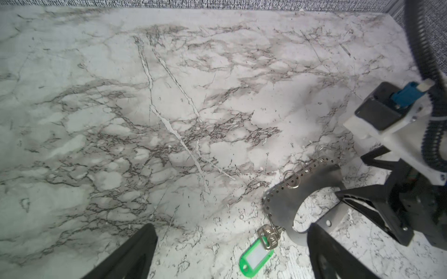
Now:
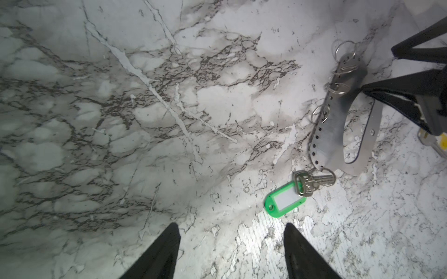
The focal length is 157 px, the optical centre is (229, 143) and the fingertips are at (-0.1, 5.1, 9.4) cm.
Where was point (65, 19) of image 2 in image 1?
[140, 103]
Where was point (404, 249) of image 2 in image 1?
out of view
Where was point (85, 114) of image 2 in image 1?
[140, 155]
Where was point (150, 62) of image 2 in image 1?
[183, 126]
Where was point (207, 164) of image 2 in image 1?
[213, 194]
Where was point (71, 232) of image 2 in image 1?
[113, 235]
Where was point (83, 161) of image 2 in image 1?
[132, 185]
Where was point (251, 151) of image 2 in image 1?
[246, 187]
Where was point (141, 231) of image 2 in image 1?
[160, 241]
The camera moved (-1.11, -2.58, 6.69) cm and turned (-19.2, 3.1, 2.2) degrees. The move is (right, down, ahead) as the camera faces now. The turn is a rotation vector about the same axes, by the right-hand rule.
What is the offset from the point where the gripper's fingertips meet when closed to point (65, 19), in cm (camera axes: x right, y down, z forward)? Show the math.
Match in image 1: (140, 103)
Lens distortion: small
Corrected for the turn = (140, 103) rotated by (19.2, -3.1, -2.2) degrees = (110, 41)
Shift in x = 110 - 65 = 45 px
Pixels from centre = 110 - 229 = -119 px
Depth = (focal length * move right - pixels from centre * move ahead) / shift = (157 * (-1.11) - (-119) * 6.69) / 45 = (-174.27 - (-796.11)) / 45 = 621.84 / 45 = 13.8 cm
Right of the camera ≈ -14.6 cm
Down from the camera ≈ -10.3 cm
From the fingertips = (right, down, depth) - fingertips = (-14.6, -10.3, 13.8) - (-0.1, 5.1, 9.4) = (-14.5, -15.4, 4.4) cm
If I closed now, would that point be between the fingertips? no
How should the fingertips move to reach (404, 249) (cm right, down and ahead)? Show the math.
Match in image 1: out of view, so can't triangulate
Depth ≈ 19.3 cm
Right of the camera ≈ 21.7 cm
Down from the camera ≈ 12.3 cm
From the fingertips = (right, down, depth) - fingertips = (21.7, 12.3, 19.3) - (-0.1, 5.1, 9.4) = (21.8, 7.2, 9.9) cm
If I closed now, would that point be between the fingertips? no
